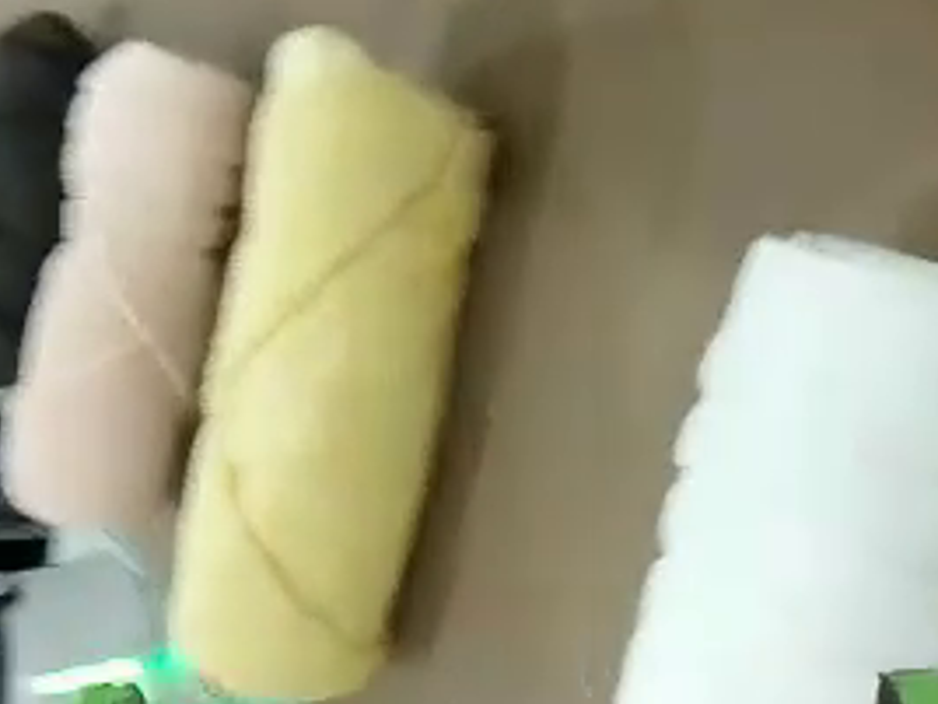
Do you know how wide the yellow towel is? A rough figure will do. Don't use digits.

eighty-two millimetres

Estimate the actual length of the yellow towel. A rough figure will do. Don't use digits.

two hundred seventeen millimetres

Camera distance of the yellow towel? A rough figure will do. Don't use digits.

three hundred ninety millimetres

